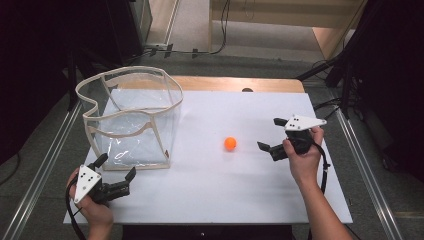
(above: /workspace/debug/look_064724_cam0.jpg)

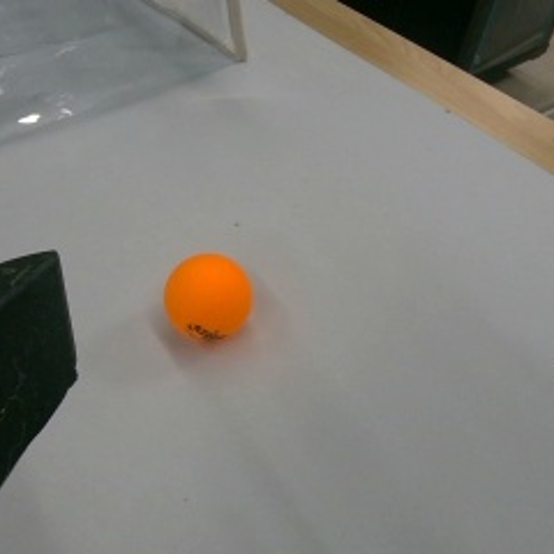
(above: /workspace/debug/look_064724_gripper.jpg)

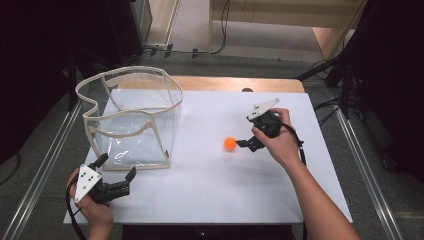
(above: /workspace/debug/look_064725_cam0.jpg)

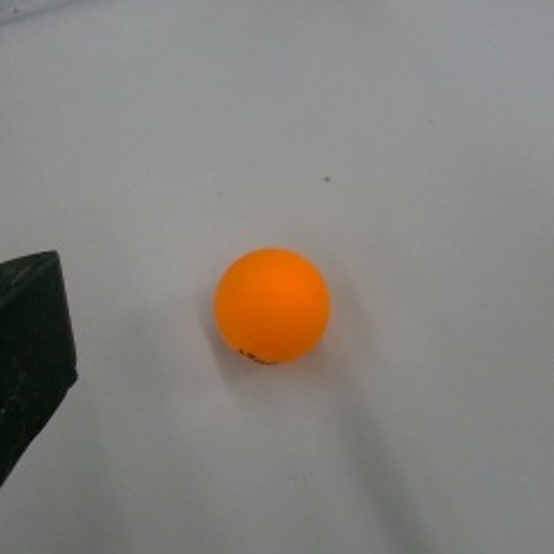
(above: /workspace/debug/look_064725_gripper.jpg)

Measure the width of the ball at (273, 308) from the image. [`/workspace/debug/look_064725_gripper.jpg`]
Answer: ~3.9 centimetres.
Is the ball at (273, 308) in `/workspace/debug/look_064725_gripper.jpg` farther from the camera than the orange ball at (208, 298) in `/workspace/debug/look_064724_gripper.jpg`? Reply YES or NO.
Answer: NO.
